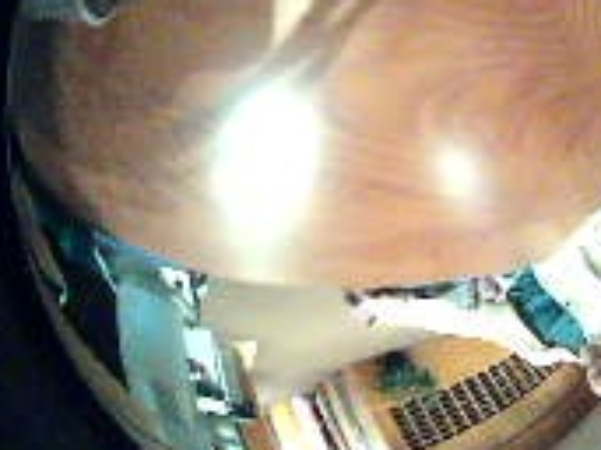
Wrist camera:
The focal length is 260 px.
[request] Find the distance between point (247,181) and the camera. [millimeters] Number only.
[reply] 137
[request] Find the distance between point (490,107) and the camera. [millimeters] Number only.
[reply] 96
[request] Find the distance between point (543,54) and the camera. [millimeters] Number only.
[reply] 67
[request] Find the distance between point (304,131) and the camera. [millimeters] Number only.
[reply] 113
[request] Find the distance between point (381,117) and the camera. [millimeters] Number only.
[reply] 105
